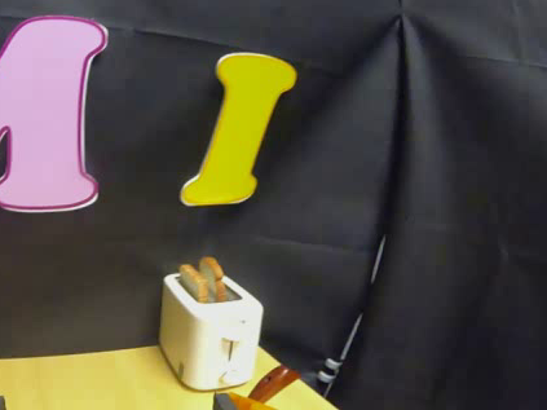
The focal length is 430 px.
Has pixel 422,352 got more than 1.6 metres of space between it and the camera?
No
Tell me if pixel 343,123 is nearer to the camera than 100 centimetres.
Yes
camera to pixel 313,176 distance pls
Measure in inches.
32.3 inches
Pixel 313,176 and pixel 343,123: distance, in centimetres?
13.6 centimetres
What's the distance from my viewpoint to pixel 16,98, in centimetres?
43.8 centimetres
